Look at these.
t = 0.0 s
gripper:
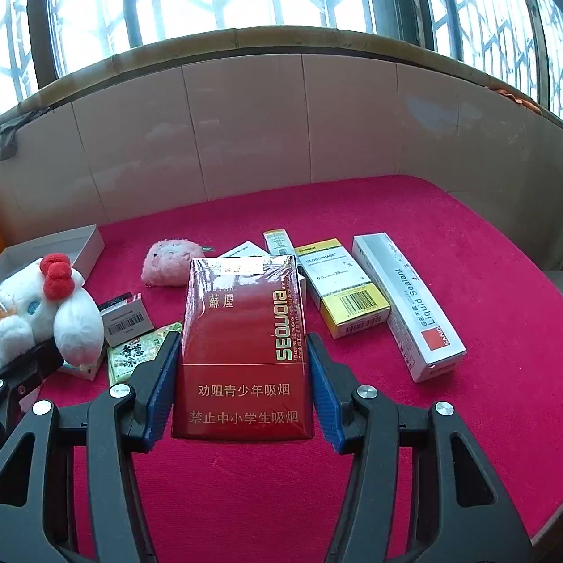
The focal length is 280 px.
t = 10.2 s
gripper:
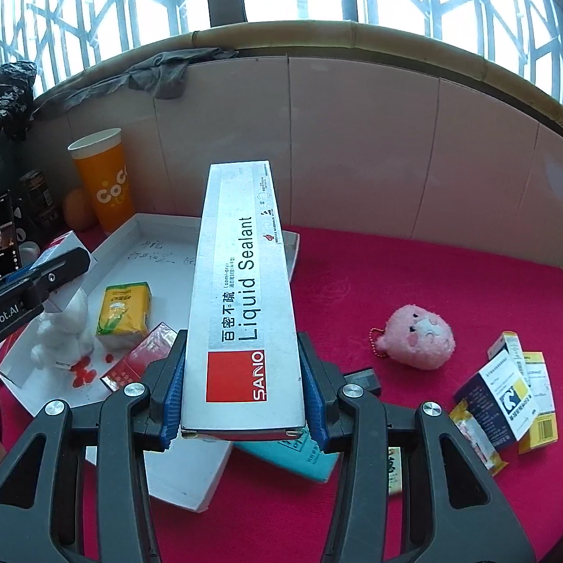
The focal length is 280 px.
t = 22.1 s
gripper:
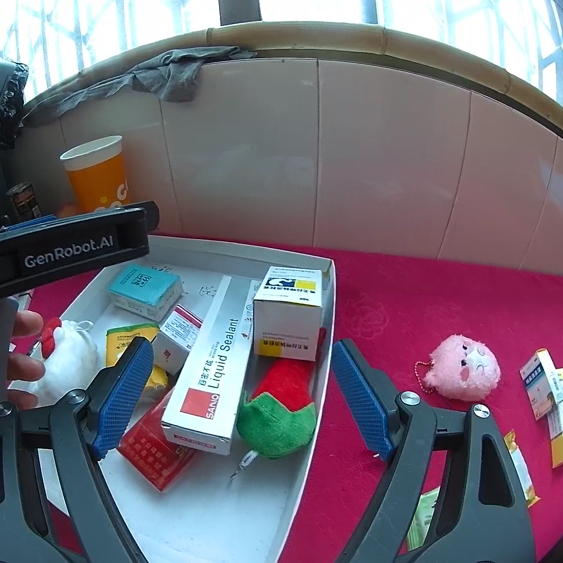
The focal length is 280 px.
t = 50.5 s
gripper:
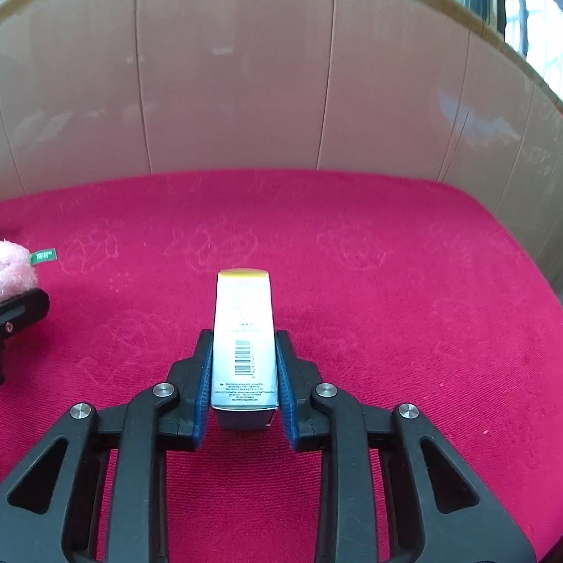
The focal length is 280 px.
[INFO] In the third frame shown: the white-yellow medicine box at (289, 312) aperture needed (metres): 0.05
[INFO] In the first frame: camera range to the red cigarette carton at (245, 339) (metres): 0.11
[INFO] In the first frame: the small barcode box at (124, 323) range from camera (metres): 0.24
